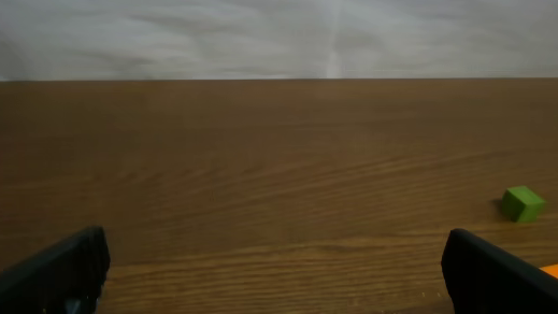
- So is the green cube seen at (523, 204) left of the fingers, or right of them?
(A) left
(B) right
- (B)
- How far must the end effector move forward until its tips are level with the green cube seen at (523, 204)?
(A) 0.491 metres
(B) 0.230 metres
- (B)
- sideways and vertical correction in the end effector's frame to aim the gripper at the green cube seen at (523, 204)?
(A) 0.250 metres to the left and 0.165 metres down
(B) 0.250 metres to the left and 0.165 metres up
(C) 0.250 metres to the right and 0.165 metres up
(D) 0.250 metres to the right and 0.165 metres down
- (D)
